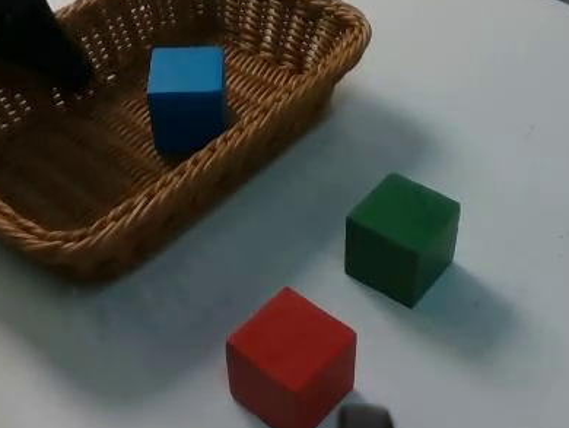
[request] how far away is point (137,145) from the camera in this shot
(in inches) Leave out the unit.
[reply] 24.5
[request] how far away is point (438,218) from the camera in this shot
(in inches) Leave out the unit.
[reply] 20.2
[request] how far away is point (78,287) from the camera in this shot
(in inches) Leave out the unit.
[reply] 21.4
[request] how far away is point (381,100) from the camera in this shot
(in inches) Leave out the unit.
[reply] 26.5
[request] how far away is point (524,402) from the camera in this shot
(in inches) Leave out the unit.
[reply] 18.9
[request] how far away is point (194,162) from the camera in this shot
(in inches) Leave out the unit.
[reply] 21.0
